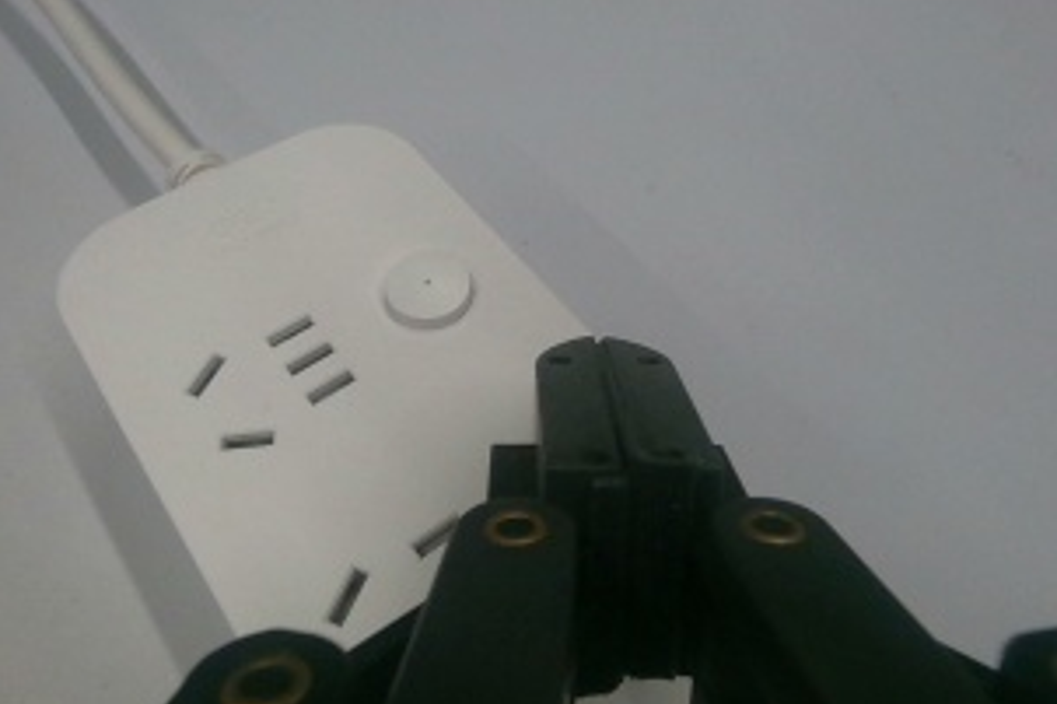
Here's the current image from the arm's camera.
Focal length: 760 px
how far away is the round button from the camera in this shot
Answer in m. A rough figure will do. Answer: 0.13 m
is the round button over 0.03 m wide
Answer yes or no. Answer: no
